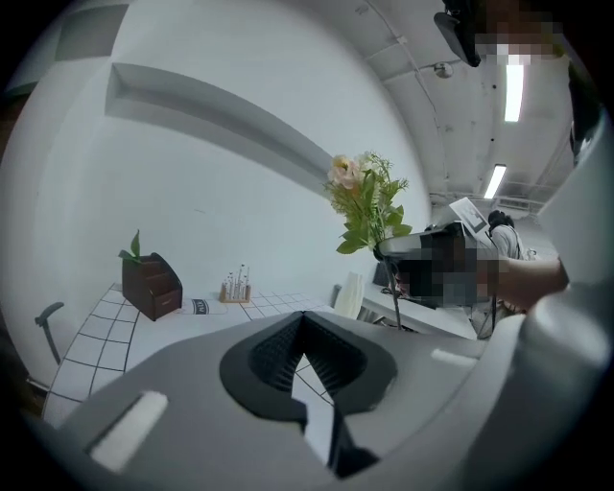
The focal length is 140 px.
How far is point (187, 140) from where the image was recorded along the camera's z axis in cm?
40.1

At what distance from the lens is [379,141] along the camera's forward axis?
99.7 cm

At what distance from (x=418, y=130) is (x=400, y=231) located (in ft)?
8.85

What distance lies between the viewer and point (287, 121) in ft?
1.62

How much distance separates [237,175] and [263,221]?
0.778 feet

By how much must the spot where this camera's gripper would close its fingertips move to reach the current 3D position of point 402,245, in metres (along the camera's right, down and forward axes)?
(0.127, -0.048, 0.069)

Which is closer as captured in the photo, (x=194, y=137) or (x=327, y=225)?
(x=194, y=137)

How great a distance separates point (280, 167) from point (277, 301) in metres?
0.63

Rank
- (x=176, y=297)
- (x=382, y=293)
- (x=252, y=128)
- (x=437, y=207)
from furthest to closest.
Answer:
(x=437, y=207) → (x=382, y=293) → (x=252, y=128) → (x=176, y=297)

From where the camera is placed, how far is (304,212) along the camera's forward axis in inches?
31.78

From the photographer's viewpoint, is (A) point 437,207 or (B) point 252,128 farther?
(A) point 437,207

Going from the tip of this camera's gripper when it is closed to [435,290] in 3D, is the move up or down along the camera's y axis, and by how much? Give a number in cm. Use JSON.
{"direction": "down", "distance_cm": 2.1}

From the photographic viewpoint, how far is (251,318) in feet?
1.28

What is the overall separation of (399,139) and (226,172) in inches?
74.21

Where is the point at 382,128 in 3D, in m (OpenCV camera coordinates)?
(0.699, -1.029, 1.023)

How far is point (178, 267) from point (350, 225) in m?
0.63

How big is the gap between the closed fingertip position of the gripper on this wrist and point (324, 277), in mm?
924

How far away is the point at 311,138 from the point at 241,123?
1.064 ft

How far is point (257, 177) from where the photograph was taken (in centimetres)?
61.4

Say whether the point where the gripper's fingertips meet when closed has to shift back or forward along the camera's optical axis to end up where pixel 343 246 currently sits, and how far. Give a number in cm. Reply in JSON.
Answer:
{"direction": "forward", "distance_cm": 11.0}

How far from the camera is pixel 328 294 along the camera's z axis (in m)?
1.06

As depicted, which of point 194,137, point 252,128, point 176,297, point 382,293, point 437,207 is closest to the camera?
point 176,297

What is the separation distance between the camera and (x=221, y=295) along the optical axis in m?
0.43

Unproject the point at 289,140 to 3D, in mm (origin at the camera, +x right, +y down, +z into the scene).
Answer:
(-76, -486, 606)

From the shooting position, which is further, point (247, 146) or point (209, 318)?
point (247, 146)

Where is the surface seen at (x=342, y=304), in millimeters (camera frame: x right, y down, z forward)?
(109, 181, 394)

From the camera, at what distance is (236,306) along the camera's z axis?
43.0 cm
